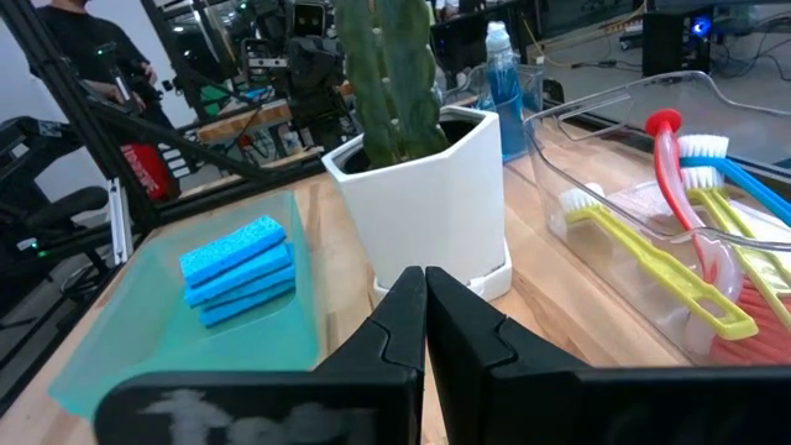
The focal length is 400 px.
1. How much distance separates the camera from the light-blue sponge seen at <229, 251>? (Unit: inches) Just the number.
16.1
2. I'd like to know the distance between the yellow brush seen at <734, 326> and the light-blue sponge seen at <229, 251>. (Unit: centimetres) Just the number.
39.9
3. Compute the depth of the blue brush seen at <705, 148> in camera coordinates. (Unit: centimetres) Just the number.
33.9
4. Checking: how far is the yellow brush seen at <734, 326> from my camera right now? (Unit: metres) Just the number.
0.204
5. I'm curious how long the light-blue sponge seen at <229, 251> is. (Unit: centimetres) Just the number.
10.4
